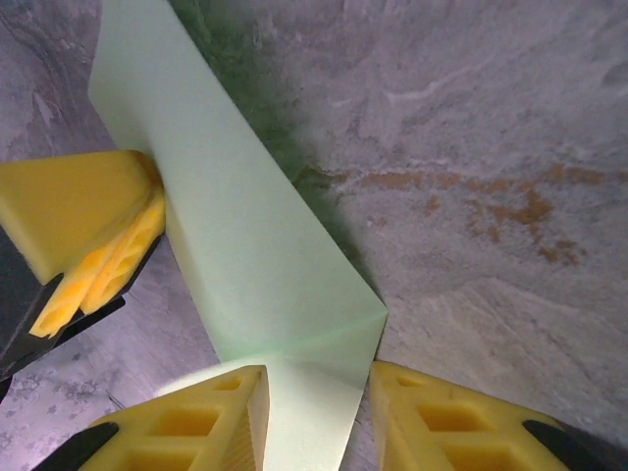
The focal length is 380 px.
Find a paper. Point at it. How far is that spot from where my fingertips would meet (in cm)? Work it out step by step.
Where the fingertips would meet: pixel (319, 381), depth ≈ 9.3 cm
Paper: pixel (282, 301), depth ≈ 10.0 cm
Ahead = object depth − fingertip depth = 10.0 − 9.3 = 0.7 cm
Right of the fingertips ≈ -1.0 cm
Down from the fingertips ≈ -1.8 cm
Straight-line distance = √(ahead² + right² + down²) = √(0.7² + (-1.0)² + (-1.8)²) = 2.2 cm
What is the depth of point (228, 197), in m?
0.099
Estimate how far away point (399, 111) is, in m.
0.060
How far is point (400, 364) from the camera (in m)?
0.085
